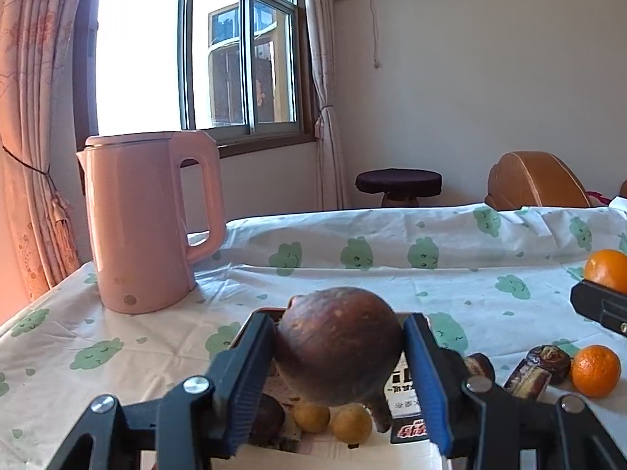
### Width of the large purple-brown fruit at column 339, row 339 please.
43 mm

